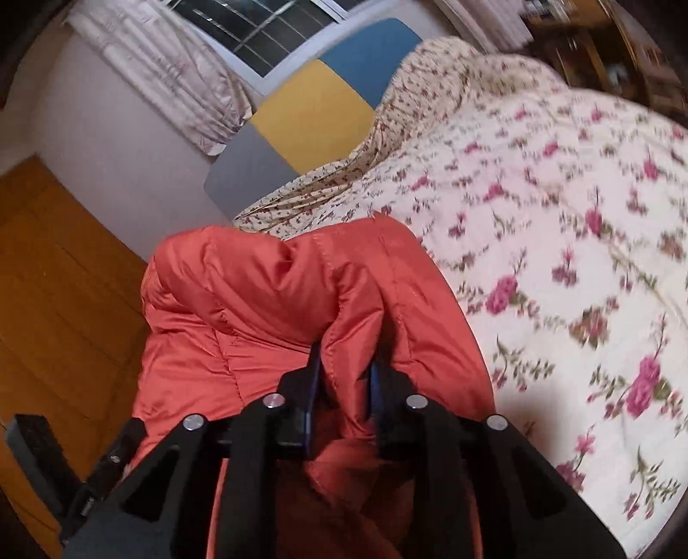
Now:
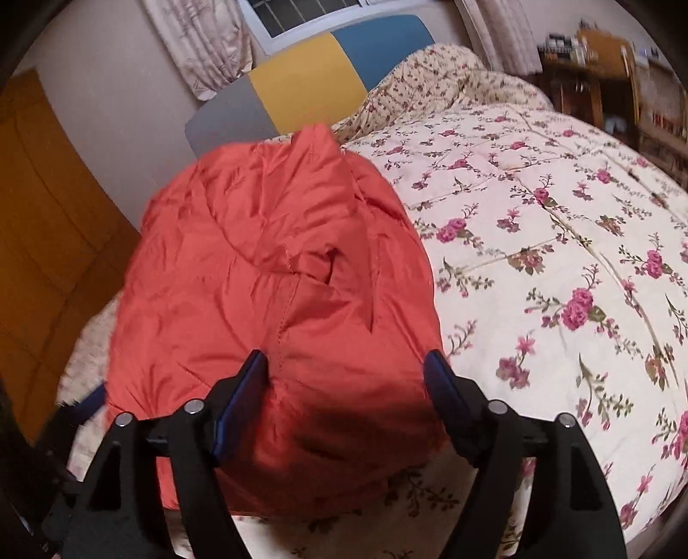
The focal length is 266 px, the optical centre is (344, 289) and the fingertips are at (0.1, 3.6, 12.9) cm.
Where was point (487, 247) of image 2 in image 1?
[545, 314]
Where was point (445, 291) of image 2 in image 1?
[501, 386]
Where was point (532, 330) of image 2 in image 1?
[594, 424]
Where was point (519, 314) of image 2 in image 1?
[581, 405]
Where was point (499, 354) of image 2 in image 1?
[557, 460]
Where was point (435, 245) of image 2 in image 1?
[485, 321]
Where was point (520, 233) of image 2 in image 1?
[579, 286]
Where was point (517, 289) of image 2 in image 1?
[580, 371]
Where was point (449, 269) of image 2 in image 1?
[504, 354]
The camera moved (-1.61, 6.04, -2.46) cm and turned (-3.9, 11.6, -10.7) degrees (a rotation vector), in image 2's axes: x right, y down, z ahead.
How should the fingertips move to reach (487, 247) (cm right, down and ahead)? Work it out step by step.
Same point in image 1: (545, 314)
Lens distortion: too large to triangulate
Depth by eye ≈ 18.4 cm
Right of the camera ≈ 11.2 cm
Down from the camera ≈ -3.3 cm
From the fingertips = (right, down, depth) - fingertips = (11.2, -3.3, 18.4) - (0.1, 3.6, 12.9) = (11.1, -6.9, 5.5) cm
Between the fingers? no
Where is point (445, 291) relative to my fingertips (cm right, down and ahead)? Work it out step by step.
Same point in image 1: (501, 386)
Lens distortion: too large to triangulate
Depth by eye ≈ 17.6 cm
Right of the camera ≈ 7.0 cm
Down from the camera ≈ 0.2 cm
From the fingertips = (right, down, depth) - fingertips = (7.0, 0.2, 17.6) - (0.1, 3.6, 12.9) = (6.9, -3.4, 4.7) cm
Between the fingers? no
